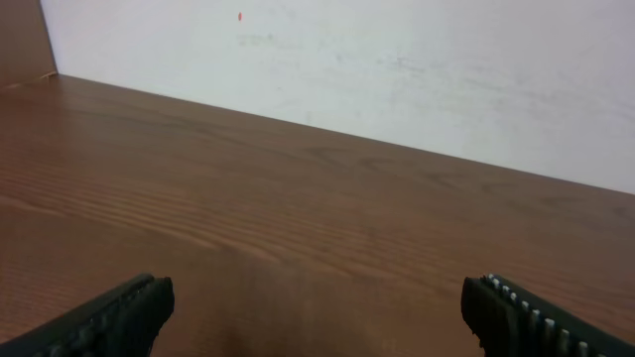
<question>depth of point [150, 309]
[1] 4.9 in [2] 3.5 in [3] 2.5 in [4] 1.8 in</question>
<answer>2</answer>
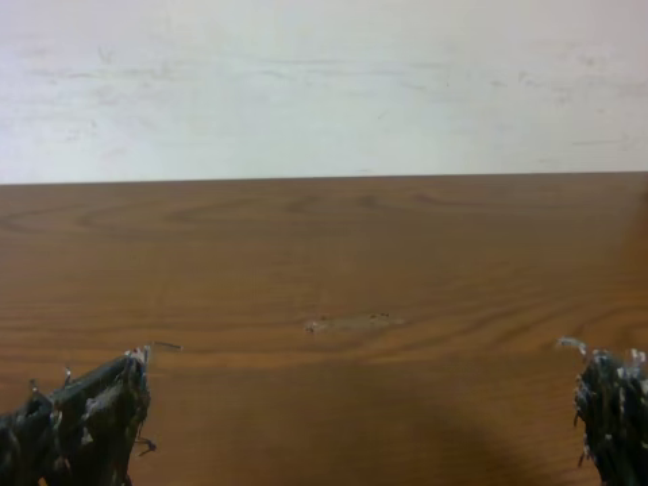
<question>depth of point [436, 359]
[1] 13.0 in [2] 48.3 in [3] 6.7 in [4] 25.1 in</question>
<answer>1</answer>
